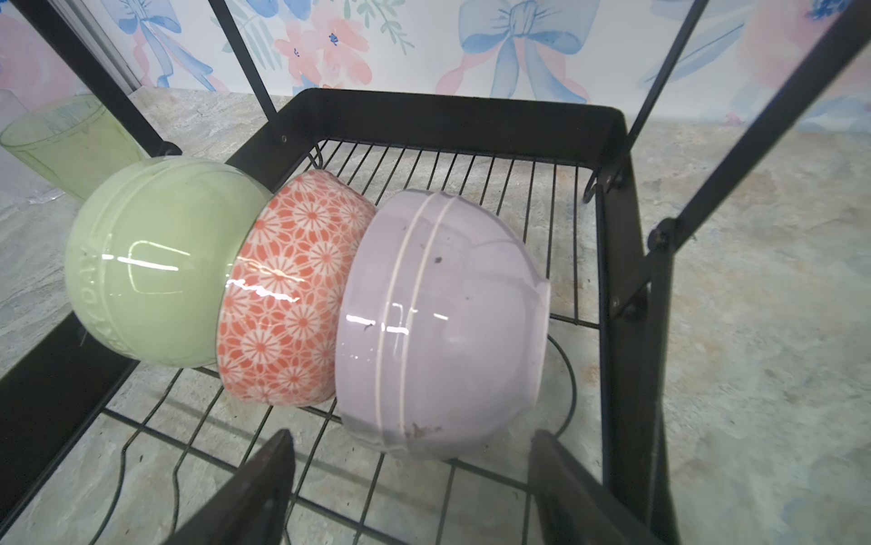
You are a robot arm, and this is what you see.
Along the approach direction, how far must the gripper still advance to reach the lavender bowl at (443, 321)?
17 millimeters

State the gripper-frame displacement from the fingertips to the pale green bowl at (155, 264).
109 millimeters to the left, 31 millimeters up and 59 millimeters forward

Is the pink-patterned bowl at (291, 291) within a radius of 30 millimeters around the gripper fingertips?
No

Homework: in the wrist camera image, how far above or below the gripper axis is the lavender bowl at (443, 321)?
32 millimeters up

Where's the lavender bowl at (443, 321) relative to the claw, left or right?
Right

